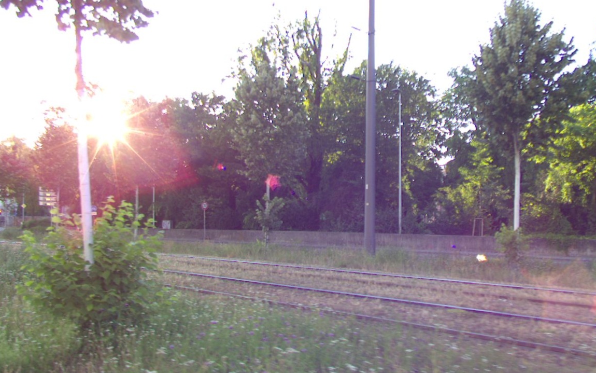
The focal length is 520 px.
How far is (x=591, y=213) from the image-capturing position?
23642 mm

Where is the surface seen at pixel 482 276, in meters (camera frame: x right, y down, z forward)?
(4.14, 1.96, 11.27)

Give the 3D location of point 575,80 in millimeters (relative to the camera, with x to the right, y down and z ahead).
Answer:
(6882, -2560, 12441)

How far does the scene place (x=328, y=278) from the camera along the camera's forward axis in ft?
36.5

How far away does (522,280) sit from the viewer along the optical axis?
10.7 metres

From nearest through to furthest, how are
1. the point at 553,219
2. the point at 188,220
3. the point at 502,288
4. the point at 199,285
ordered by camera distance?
the point at 502,288 < the point at 199,285 < the point at 553,219 < the point at 188,220

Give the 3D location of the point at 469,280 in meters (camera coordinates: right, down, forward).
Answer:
(3.73, 1.98, 10.91)

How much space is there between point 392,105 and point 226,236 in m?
16.4

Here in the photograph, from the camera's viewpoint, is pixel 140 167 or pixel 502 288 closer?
pixel 502 288

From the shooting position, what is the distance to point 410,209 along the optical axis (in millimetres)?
33425

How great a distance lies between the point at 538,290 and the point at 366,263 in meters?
5.38

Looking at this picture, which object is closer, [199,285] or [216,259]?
[199,285]

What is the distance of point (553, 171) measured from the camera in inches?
1002

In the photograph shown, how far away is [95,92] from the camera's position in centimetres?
6829

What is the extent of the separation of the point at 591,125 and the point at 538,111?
13.1m

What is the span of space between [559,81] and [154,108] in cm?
2036

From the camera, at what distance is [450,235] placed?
28.7 m

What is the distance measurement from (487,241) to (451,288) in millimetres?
16365

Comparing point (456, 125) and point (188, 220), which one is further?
point (456, 125)

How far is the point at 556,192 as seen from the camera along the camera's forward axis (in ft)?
81.1

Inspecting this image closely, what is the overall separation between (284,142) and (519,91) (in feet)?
35.3

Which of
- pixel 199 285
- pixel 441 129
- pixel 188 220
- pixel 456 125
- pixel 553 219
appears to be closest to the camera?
pixel 199 285

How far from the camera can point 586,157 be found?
23.4m
